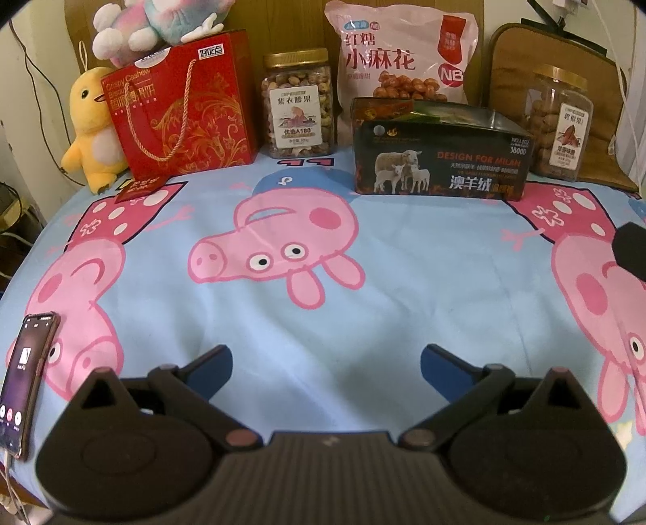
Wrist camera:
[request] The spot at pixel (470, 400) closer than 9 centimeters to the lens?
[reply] Yes.
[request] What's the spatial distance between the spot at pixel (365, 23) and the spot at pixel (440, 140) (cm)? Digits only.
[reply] 23.0
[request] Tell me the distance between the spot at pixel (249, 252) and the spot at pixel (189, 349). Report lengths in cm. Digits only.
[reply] 10.0
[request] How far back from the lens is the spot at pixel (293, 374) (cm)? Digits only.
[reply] 17.6
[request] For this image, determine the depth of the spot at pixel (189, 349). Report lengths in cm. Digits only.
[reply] 18.8
